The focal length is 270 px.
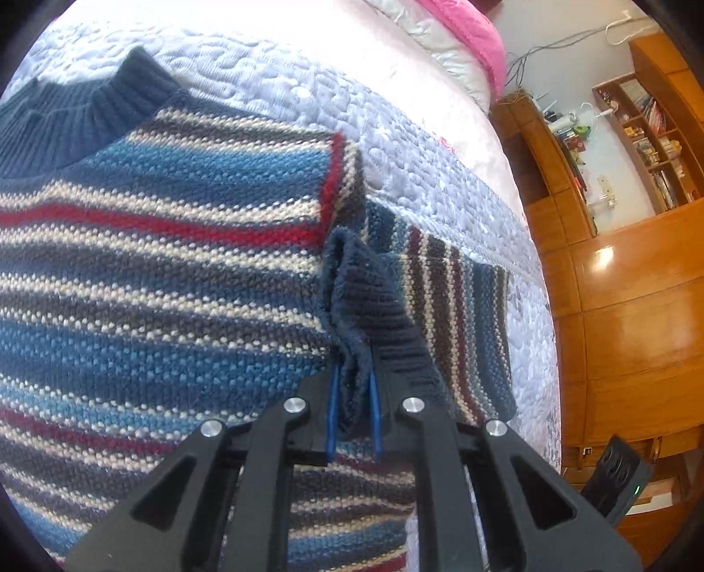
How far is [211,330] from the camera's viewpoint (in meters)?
0.104

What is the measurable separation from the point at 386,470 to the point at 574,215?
1.620 m

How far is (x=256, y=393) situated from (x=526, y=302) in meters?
0.383

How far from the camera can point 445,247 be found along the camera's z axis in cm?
20.3

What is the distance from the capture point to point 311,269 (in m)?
0.138

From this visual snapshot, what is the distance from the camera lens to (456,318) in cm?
19.3

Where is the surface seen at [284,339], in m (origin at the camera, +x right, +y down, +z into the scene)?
(-0.032, 0.024, 0.124)

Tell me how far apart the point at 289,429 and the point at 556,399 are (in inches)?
21.59

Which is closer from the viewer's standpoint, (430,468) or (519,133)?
(430,468)

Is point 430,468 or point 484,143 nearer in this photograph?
point 430,468

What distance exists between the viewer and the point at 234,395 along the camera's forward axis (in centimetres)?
10.3

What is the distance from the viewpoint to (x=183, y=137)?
0.103 m

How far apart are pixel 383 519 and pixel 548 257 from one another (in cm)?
154.6

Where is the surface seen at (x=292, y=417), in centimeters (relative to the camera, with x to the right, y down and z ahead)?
(-1.7, 3.7, 7.0)

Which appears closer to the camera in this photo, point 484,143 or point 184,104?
point 184,104

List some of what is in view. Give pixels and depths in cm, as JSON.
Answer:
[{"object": "striped sweater", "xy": [154, 273], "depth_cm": 9.3}, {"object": "navy cuff", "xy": [374, 304], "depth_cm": 13.8}]

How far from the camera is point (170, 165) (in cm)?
10.0

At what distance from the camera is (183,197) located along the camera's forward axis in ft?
0.341
